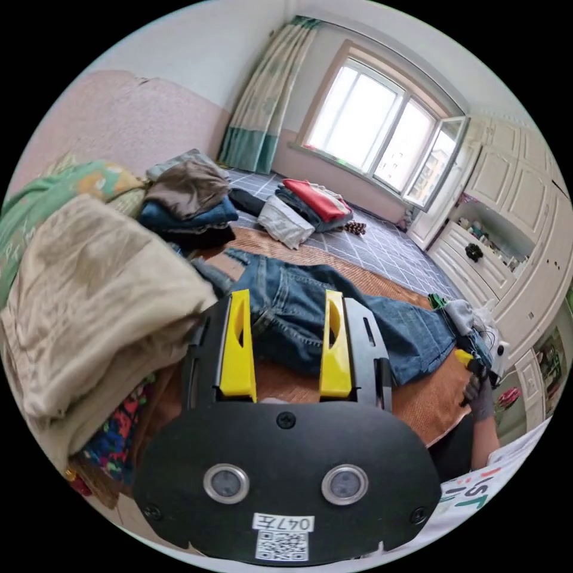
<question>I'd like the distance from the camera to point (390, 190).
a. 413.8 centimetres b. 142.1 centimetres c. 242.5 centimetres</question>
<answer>c</answer>
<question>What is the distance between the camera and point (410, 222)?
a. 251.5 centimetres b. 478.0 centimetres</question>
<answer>a</answer>
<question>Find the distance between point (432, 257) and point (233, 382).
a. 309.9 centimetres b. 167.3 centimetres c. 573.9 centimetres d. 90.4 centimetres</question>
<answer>a</answer>
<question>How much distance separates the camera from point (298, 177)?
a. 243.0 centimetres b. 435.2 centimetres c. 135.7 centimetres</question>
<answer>a</answer>
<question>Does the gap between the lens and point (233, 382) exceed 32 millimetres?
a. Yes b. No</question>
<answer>a</answer>
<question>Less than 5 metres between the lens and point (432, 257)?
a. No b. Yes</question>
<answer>b</answer>
